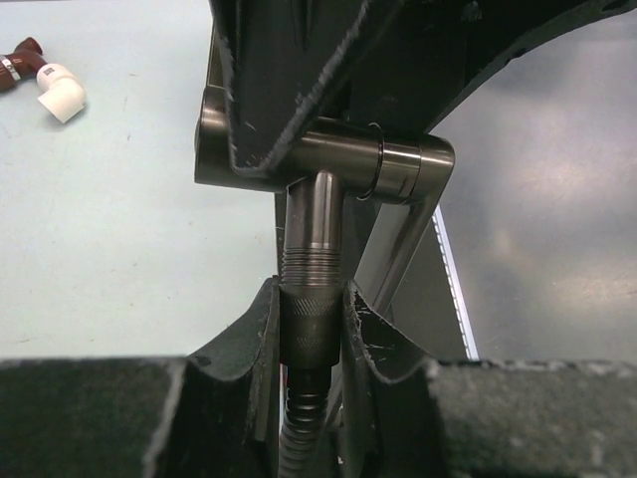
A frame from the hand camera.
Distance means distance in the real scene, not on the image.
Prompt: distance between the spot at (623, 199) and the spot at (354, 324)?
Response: 45.0 cm

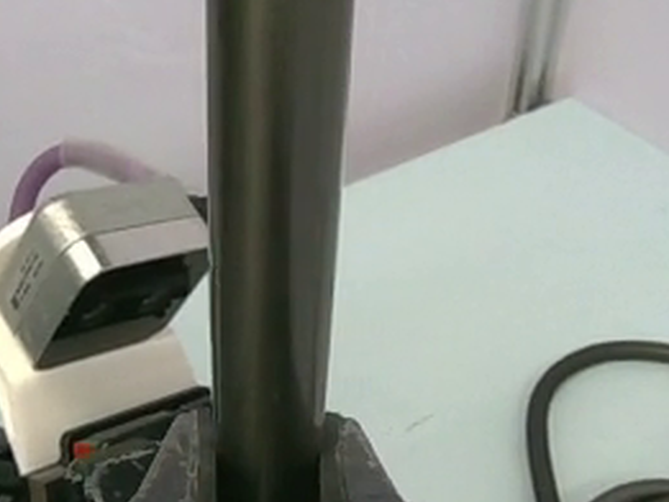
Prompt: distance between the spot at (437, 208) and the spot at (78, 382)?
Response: 62.3 cm

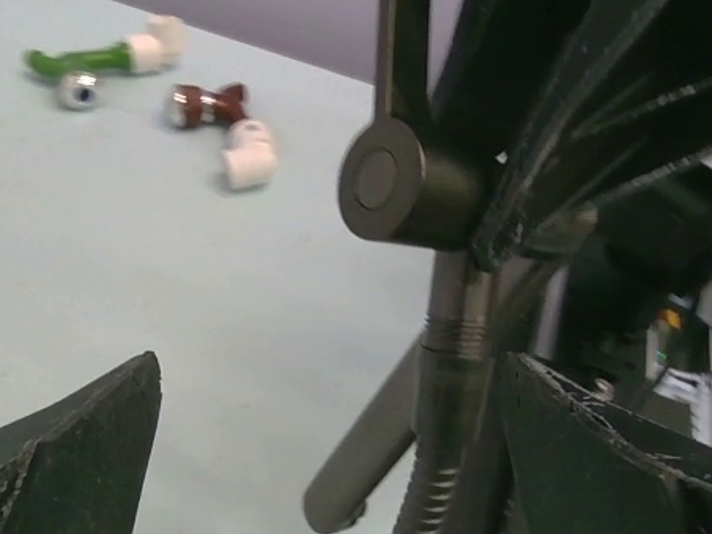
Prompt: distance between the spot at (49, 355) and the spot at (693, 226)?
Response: 41.8 cm

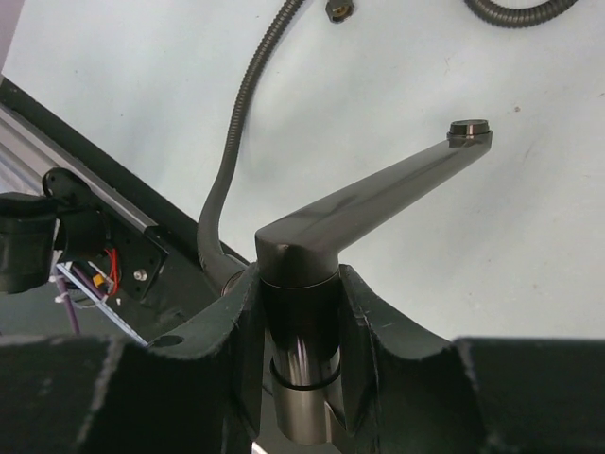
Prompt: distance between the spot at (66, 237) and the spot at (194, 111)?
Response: 18.7 cm

